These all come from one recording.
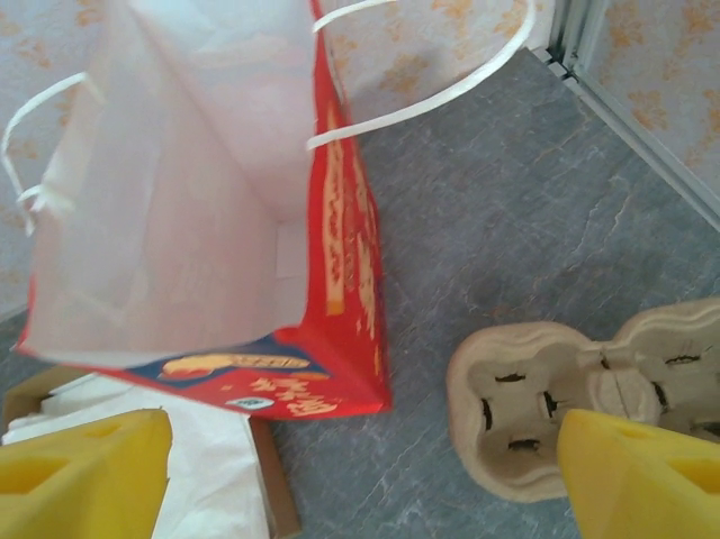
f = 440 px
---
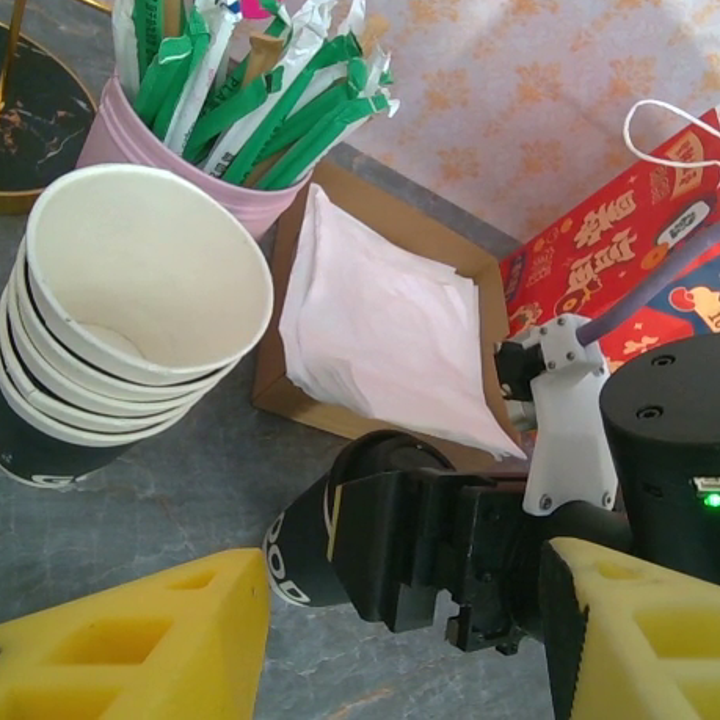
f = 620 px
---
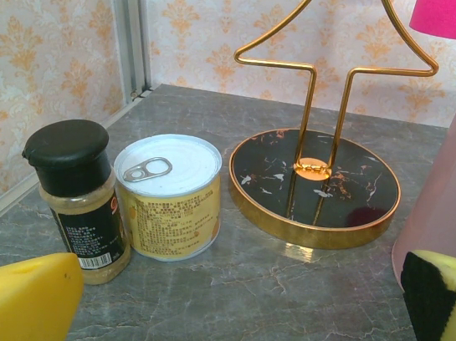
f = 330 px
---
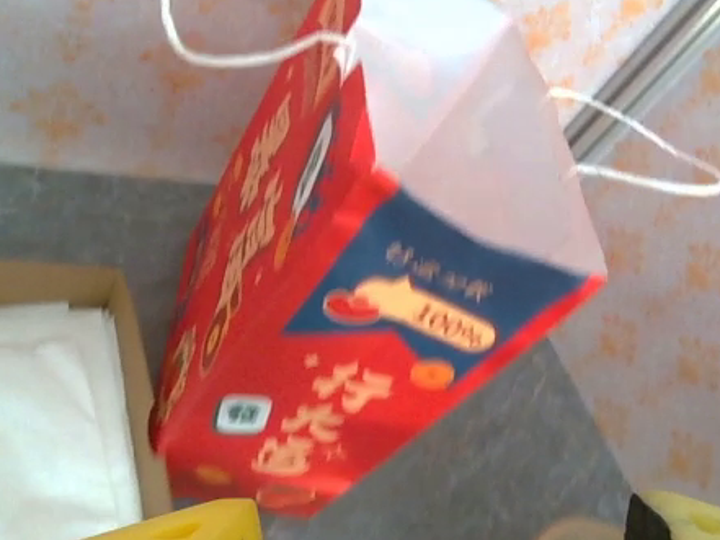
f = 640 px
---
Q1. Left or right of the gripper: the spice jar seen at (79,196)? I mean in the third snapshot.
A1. left

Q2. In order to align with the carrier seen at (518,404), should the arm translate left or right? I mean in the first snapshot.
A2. right

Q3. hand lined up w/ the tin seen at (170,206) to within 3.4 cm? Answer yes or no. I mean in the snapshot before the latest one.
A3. no

